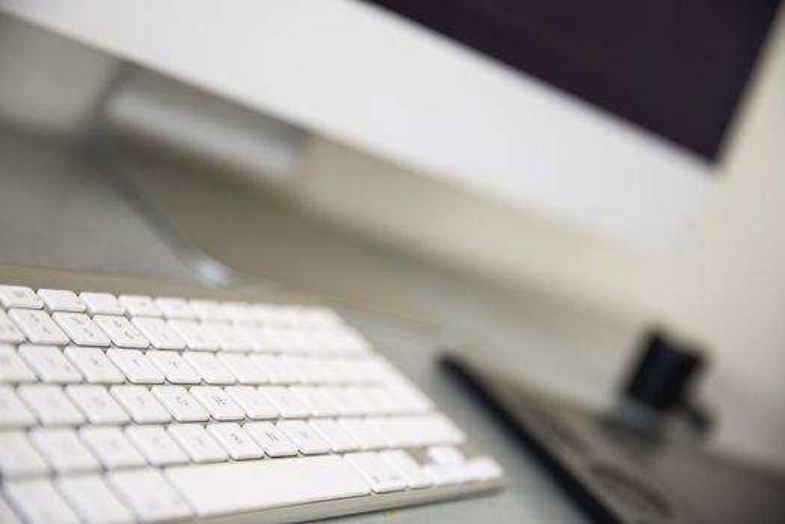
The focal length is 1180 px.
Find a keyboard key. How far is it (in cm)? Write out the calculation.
Position in the image: (268, 476)
Edge pixels: (178, 488), (362, 479)
Size in the image = √((362 − 178)² + (488 − 479)²) = 184 px
True size ≈ 7.5 cm
Depth = focal length × true size / size in the image = 1180 × 7.5 / 184 = 48.1 cm
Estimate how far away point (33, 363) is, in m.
0.460
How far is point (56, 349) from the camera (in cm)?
47.7
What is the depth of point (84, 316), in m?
0.514
